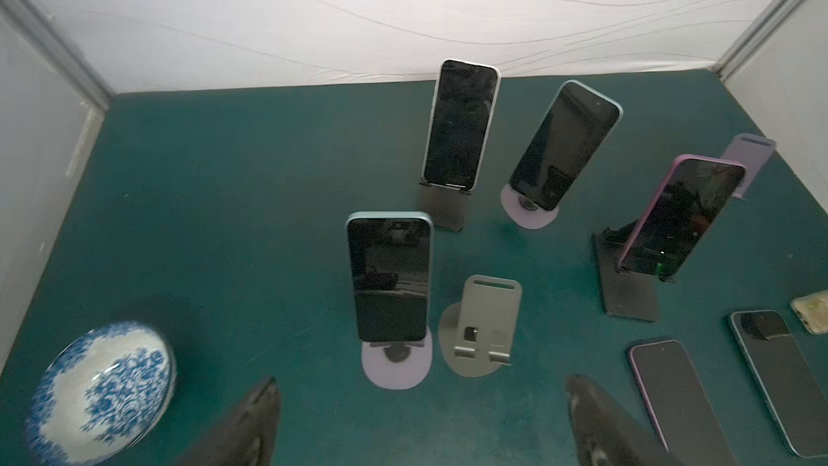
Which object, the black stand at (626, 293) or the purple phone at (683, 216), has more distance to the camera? The black stand
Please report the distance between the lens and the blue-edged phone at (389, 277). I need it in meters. 0.298 m
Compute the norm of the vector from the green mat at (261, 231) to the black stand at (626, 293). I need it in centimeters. 50.0 cm
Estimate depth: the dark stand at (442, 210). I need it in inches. 19.2 in
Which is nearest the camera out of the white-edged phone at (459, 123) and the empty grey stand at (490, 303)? The empty grey stand
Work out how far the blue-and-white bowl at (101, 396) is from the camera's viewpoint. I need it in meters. 0.344 m
